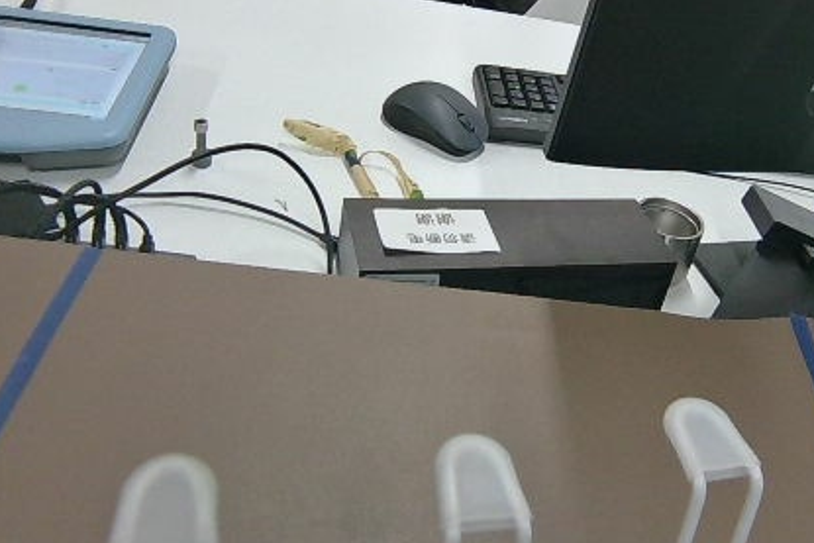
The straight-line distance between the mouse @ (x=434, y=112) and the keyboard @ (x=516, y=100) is 10.6cm.
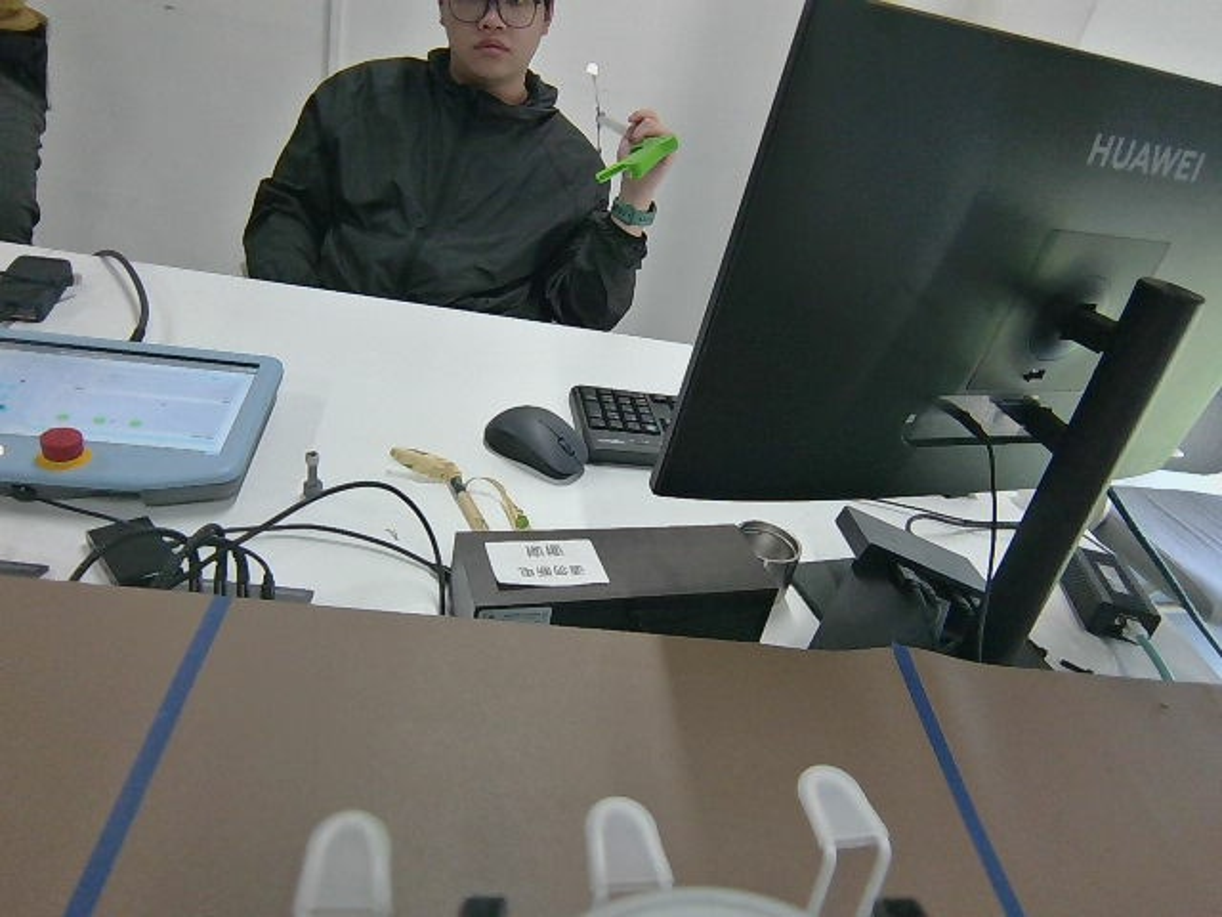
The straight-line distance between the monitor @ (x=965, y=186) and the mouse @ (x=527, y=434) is 45.8cm.
